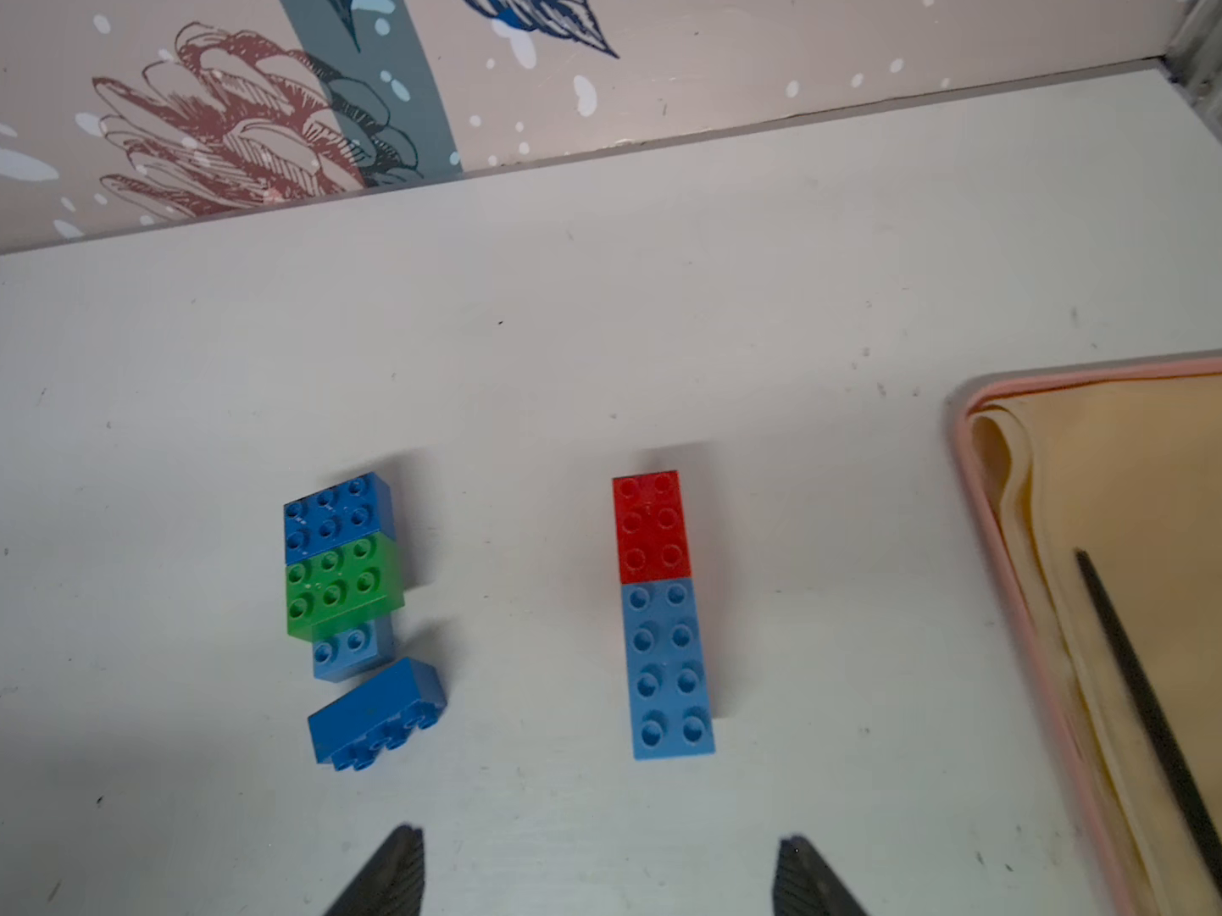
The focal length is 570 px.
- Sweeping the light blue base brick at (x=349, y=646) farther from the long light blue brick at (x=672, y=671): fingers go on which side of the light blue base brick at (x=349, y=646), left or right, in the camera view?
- right
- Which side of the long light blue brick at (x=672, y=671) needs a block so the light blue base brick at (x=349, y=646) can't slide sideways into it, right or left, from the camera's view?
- left
